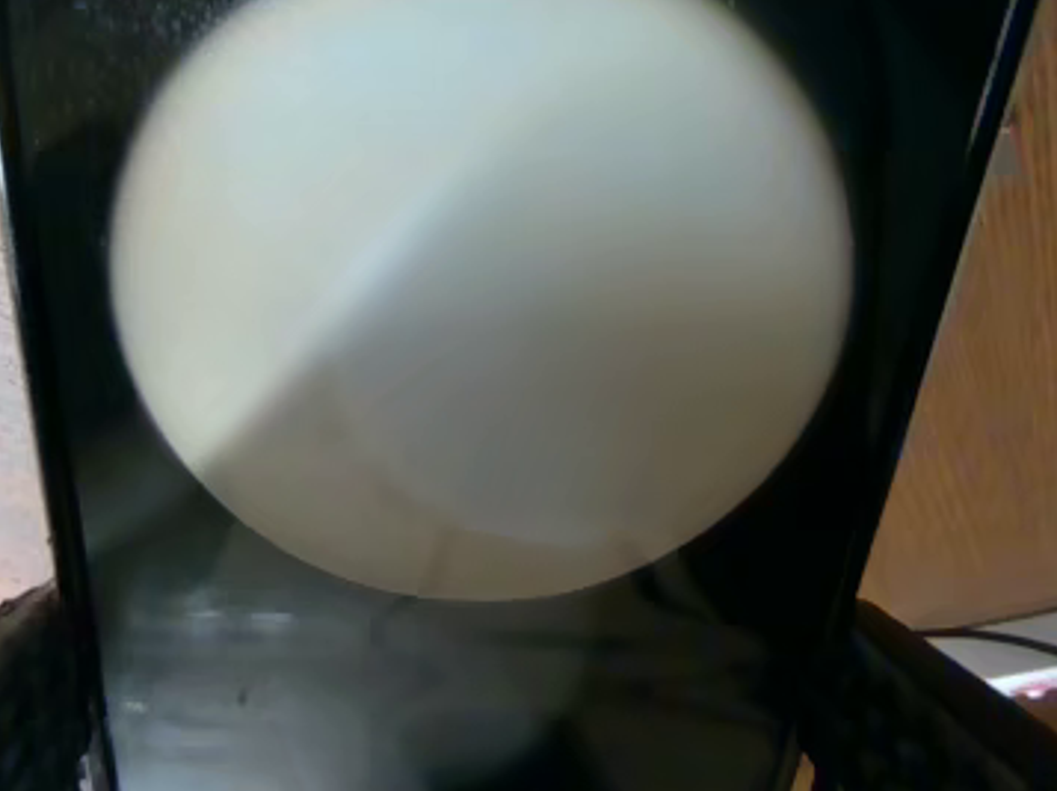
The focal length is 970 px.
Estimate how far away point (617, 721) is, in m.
0.093
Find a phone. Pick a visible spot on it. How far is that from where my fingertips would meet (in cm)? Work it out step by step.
Where the fingertips would meet: at (456, 647), depth ~ 9.5 cm
Phone: at (324, 706), depth ~ 9.2 cm
Forward = object depth - fingertip depth = 9.2 - 9.5 = -0.3 cm
Right of the fingertips ~ -1.3 cm
Down from the fingertips ~ 0.5 cm
Total distance = sqrt(forward**2 + right**2 + down**2) = sqrt((-0.3)**2 + (-1.3)**2 + 0.5**2) = 1.4 cm
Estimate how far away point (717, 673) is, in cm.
9.0
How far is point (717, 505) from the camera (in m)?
0.081
